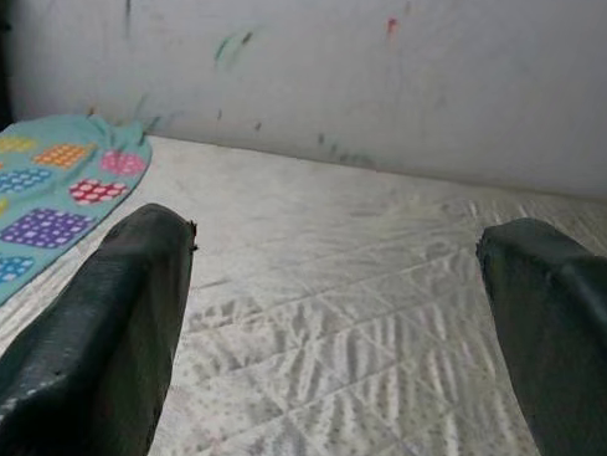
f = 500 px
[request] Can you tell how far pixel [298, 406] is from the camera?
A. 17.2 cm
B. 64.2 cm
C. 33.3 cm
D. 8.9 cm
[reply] B.
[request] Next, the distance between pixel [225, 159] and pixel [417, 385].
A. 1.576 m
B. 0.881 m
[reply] B.
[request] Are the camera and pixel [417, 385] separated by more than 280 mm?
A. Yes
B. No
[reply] A.
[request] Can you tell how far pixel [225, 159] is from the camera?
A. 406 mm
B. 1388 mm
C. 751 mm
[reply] B.
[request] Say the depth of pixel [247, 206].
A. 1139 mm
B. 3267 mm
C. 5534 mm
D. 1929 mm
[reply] A.
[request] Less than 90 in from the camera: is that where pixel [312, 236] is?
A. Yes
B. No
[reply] A.
